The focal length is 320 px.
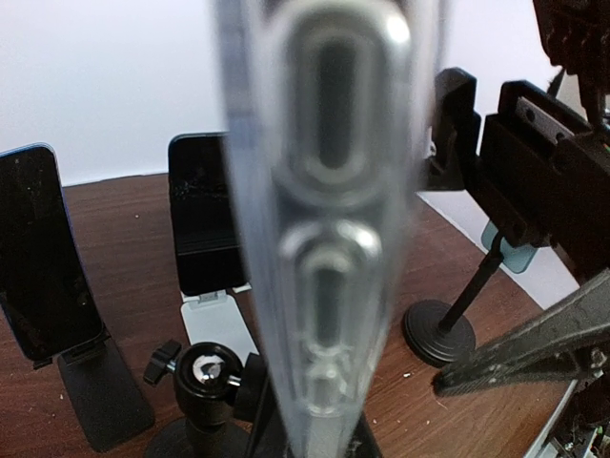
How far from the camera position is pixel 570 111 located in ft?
0.322

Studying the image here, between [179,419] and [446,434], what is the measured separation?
262 mm

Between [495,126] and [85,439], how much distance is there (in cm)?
37.6

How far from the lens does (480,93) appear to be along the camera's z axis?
1.986 feet

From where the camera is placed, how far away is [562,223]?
10.7 centimetres

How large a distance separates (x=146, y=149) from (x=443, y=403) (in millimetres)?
651

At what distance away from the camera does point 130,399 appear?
0.233m

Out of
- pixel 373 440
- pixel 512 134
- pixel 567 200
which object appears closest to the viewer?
pixel 373 440

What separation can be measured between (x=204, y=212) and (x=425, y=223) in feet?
1.413

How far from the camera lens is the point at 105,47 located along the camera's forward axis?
40.2 cm

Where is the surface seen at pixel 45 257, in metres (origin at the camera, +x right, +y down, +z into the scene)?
(-0.178, 0.012, 0.162)

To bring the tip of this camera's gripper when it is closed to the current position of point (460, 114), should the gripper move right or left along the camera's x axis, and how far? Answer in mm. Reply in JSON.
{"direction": "right", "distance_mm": 70}

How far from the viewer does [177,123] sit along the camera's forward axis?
569 millimetres

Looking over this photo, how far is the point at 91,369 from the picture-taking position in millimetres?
240

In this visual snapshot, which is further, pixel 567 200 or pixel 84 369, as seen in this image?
pixel 84 369

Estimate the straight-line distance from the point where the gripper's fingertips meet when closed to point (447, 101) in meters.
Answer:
0.138

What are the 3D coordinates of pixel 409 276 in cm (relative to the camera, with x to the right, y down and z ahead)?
(13.9, 5.4, 44.5)

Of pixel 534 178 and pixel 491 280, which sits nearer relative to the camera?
pixel 534 178

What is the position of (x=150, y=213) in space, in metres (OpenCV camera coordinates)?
(-0.241, -0.038, 0.433)

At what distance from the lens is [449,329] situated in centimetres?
36.5

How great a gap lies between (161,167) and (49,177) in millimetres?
490

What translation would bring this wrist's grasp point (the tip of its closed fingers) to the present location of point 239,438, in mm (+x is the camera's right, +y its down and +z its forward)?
(-63, 116, 139)

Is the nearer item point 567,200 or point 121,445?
point 567,200

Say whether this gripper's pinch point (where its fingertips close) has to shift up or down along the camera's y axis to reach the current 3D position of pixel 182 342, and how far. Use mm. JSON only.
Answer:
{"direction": "down", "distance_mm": 53}

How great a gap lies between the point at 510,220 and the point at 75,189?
0.585 m

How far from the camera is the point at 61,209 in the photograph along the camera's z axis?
0.540 ft

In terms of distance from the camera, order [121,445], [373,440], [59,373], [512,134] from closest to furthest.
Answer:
[373,440] < [512,134] < [121,445] < [59,373]
